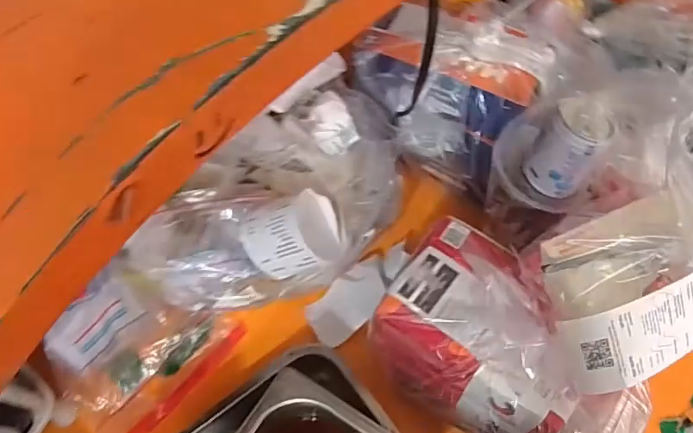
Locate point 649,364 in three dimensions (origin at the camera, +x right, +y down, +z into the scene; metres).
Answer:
(0.209, 0.091, 0.311)

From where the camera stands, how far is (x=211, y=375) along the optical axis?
0.518 metres

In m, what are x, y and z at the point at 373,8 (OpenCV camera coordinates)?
(0.011, -0.094, 0.224)

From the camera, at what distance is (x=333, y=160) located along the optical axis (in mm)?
459

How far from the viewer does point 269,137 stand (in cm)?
44.7

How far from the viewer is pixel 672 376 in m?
0.491

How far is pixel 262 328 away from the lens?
0.537m

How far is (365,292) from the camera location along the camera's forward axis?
52.8cm

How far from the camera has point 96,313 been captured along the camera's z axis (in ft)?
1.608

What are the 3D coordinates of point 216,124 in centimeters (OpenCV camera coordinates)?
(-4.7, -3.5, 19.1)

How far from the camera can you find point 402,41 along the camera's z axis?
492 mm

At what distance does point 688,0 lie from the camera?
2.003ft

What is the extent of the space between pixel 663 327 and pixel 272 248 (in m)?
0.276
